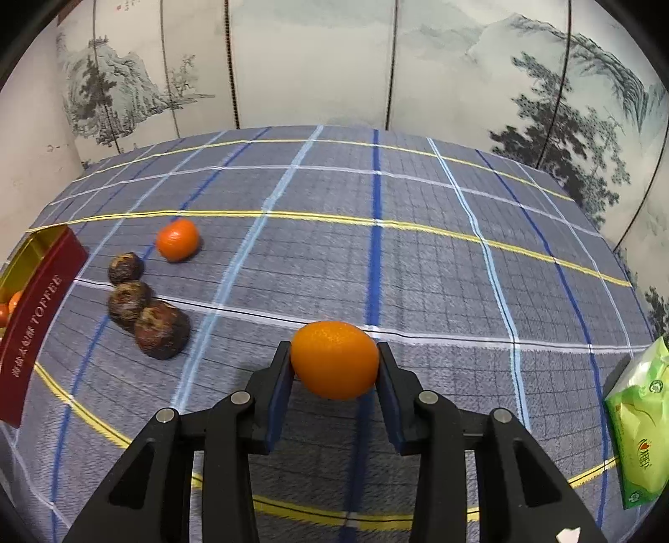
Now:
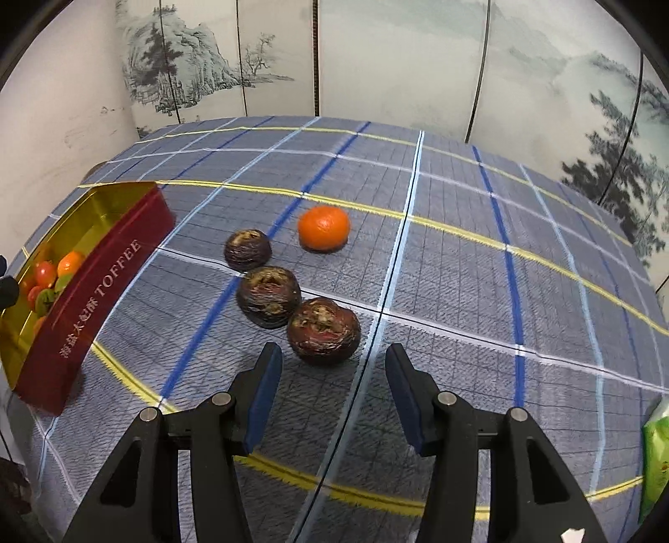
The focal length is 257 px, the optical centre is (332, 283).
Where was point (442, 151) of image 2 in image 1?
[333, 141]
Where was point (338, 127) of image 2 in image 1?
[237, 138]
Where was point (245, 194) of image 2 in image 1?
[138, 221]
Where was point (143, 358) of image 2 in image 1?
[61, 367]
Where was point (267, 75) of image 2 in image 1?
[191, 95]
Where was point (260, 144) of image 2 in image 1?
[165, 169]
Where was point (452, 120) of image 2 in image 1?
[368, 109]
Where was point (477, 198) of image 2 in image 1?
[356, 178]
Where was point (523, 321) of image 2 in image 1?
[381, 298]
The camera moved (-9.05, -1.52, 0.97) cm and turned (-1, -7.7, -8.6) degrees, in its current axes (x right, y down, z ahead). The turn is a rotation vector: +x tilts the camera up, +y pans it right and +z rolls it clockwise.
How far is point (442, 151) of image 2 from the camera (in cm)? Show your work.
In image 1: (333, 141)
Lens distortion: too large to triangulate
Depth ~ 34.6 cm
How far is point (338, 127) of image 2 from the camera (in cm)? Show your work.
In image 1: (237, 138)
Lens distortion: too large to triangulate
Depth ~ 39.8 cm
